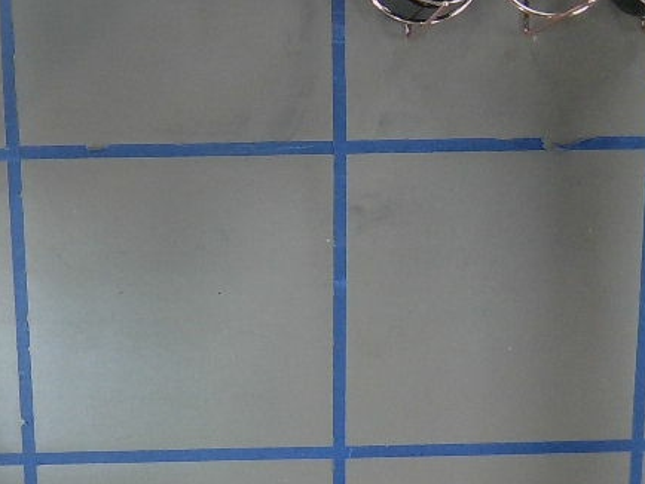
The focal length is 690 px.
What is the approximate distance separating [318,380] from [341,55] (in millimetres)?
248

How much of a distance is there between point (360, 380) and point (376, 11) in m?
0.280

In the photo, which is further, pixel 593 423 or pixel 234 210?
pixel 593 423

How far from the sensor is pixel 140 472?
1.752 feet

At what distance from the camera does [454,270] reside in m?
0.533

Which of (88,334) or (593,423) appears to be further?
(593,423)

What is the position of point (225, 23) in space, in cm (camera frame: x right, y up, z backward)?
(-7.1, 16.0, -50.2)

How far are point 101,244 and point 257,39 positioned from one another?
0.193 meters

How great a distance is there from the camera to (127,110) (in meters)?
0.504

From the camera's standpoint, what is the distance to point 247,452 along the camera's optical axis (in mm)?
538

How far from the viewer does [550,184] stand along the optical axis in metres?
0.531

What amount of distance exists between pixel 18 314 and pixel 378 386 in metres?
0.284

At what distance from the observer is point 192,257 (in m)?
0.519

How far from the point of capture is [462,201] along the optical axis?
0.527m

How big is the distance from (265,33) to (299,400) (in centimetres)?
28.0

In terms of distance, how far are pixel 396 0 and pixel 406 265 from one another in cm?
19.2

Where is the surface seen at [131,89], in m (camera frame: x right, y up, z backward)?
(-0.141, 0.113, -0.503)

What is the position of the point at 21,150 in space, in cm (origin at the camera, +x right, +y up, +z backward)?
(-22.4, 6.8, -50.2)

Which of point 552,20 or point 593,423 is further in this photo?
point 593,423

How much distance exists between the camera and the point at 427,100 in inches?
20.38

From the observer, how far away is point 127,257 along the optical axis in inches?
20.30
